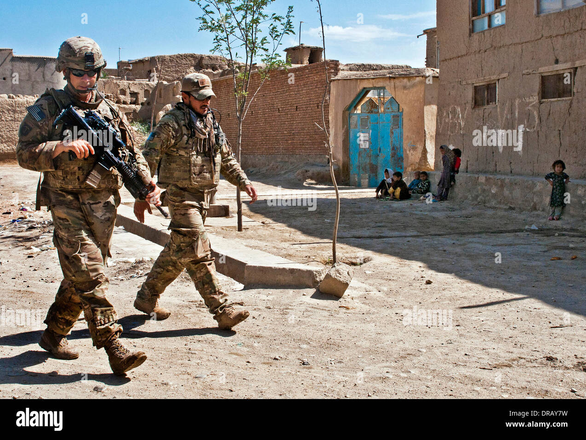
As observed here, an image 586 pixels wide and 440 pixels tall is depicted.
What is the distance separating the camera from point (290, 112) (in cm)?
1891

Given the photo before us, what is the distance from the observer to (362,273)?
18.4 feet

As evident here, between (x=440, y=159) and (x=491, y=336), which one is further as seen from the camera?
(x=440, y=159)

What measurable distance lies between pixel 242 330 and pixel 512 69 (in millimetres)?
9092

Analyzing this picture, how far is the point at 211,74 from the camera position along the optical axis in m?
25.0

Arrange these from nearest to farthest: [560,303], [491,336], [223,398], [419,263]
[223,398] < [491,336] < [560,303] < [419,263]

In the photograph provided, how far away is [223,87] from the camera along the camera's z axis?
23.1 metres

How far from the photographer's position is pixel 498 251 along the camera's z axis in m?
6.66

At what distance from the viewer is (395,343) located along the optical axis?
144 inches

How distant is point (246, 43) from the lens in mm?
8686

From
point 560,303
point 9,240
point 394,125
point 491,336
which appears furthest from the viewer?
point 394,125

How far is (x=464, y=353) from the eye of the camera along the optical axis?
11.4 ft

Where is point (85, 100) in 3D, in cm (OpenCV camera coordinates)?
(-117, -67, 318)

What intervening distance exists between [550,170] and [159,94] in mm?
15661

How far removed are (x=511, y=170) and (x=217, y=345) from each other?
29.7ft

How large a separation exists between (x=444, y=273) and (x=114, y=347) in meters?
3.58

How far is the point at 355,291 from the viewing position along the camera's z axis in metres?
4.93

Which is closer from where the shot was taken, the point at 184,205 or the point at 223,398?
the point at 223,398

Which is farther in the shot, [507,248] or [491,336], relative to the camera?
[507,248]

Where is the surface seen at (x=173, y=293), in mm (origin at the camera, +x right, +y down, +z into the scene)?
(-1037, 640, 4924)

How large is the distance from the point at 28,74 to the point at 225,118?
8.61m

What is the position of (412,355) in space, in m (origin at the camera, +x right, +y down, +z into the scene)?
(0.72, 0.82, 3.44)

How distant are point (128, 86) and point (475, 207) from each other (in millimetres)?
15243
